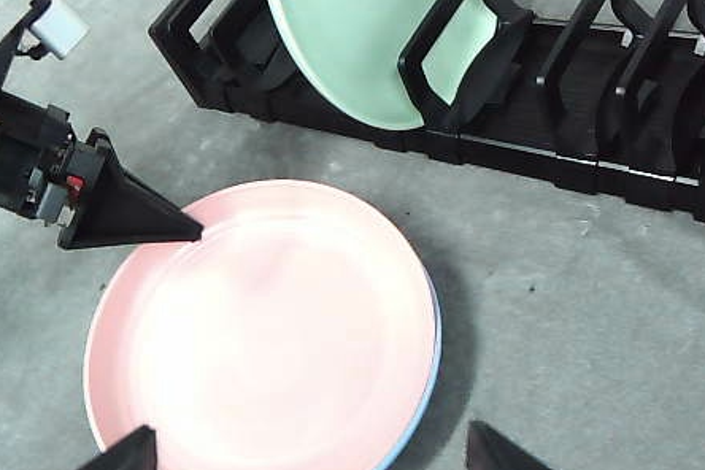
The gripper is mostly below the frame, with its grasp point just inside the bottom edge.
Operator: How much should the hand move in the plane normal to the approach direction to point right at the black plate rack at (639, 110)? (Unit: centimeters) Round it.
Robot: Right 18 centimeters, up 2 centimeters.
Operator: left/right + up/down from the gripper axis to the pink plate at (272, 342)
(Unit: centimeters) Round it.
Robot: Left 2 centimeters, down 12 centimeters.
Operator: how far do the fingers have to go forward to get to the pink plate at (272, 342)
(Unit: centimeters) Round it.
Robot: ~28 centimeters.
